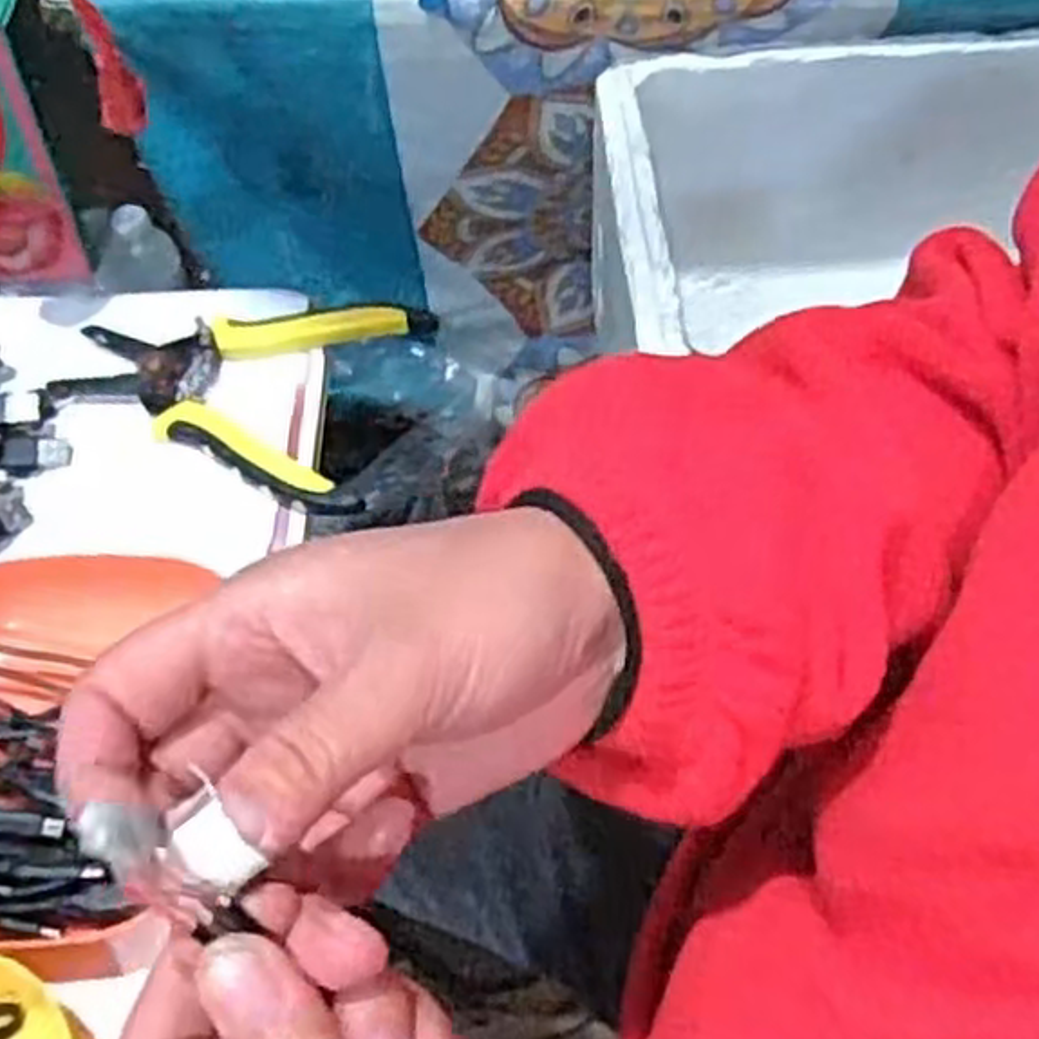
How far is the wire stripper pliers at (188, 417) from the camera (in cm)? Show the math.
Edge pixels: (81, 329), (437, 326)
Actual size across the line of sight: about 15.8 cm
Size in the image = sqrt((437 - 81)^2 + (329 - 326)^2) = 356 px
Focal length: about 1230 px
Distance from the camera = focal length * actual size / size in the image = 1230 * 15.8 / 356 = 54.6 cm
